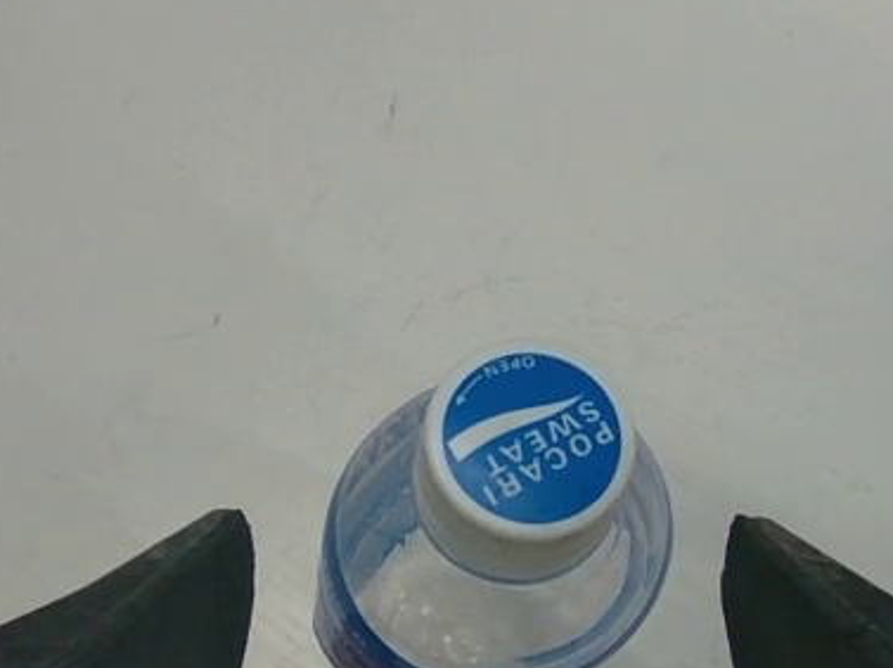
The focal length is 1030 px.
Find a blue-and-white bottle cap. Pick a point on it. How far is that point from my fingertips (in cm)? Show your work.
Where the fingertips would meet: pixel (485, 532), depth ~ 14.9 cm
Blue-and-white bottle cap: pixel (531, 444), depth ~ 13.8 cm
Forward = object depth - fingertip depth = 13.8 - 14.9 = -1.1 cm
Right of the fingertips ~ 0.6 cm
Down from the fingertips ~ -1.3 cm
Straight-line distance = sqrt(forward**2 + right**2 + down**2) = sqrt((-1.1)**2 + 0.6**2 + (-1.3)**2) = 1.8 cm
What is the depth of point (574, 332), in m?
0.385
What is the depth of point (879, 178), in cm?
42.1
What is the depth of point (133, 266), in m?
0.389
